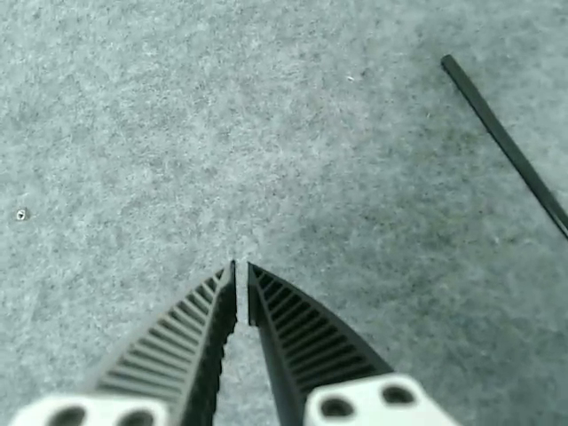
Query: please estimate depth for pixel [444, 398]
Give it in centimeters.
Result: roughly 14.6 centimeters
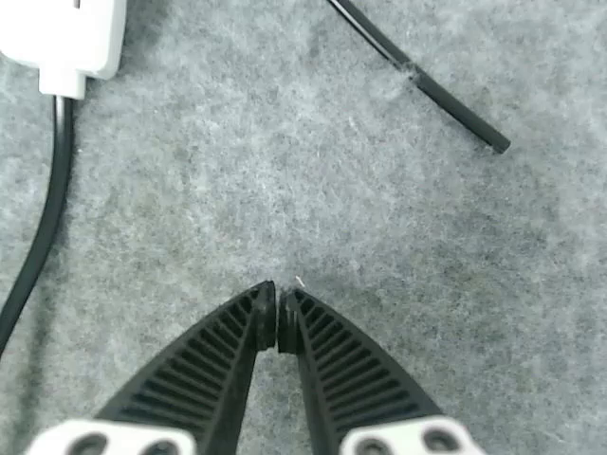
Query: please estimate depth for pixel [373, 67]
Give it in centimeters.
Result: roughly 14.6 centimeters
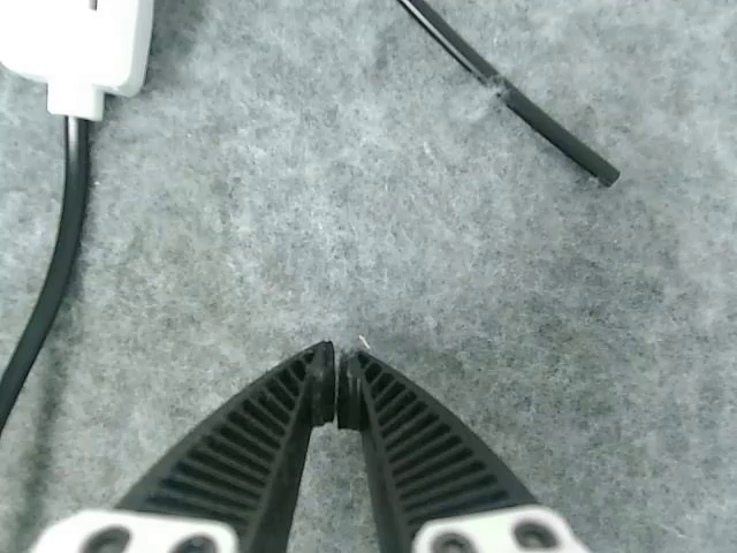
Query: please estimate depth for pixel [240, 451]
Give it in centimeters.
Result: roughly 9.0 centimeters
